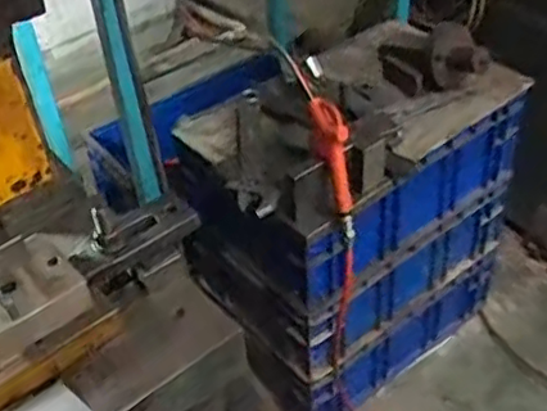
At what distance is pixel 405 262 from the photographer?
1.218 meters

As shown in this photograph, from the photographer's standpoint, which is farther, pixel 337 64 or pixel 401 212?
pixel 337 64

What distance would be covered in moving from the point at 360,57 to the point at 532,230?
1.977 ft

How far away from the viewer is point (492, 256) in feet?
4.646

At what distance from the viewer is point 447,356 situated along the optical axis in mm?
1368

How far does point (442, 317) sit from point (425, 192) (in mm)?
347

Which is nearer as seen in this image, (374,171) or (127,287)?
(127,287)

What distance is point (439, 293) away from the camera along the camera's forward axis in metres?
1.352

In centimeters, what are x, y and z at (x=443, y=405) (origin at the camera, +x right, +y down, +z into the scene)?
(30.4, 35.6, 131.7)

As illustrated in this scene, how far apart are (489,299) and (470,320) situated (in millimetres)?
67

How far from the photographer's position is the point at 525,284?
1532mm

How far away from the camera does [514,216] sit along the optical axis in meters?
1.641

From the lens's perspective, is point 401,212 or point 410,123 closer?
point 401,212

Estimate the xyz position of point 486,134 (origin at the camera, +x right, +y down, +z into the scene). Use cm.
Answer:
(33.6, -11.2, 118.5)

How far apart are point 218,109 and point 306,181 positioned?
294 millimetres

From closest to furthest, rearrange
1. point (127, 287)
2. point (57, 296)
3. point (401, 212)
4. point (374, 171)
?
point (57, 296) < point (127, 287) < point (374, 171) < point (401, 212)

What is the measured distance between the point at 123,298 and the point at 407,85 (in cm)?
71.5

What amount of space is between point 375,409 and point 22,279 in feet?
2.944

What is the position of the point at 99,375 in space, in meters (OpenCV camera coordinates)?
(-0.143, 0.139, 0.611)

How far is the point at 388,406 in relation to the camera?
4.405 feet

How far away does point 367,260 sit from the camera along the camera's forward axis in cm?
115.5

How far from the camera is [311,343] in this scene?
115.7 centimetres

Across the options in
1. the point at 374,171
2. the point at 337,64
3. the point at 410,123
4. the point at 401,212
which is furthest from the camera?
the point at 337,64
